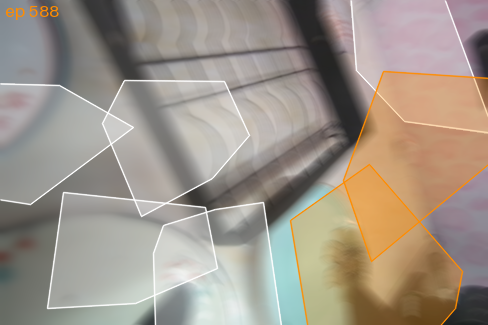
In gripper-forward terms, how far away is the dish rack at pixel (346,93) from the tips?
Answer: 277 millimetres.
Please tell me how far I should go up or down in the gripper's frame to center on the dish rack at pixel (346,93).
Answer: Up by 60 millimetres.
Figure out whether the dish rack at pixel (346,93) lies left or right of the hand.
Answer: Right.
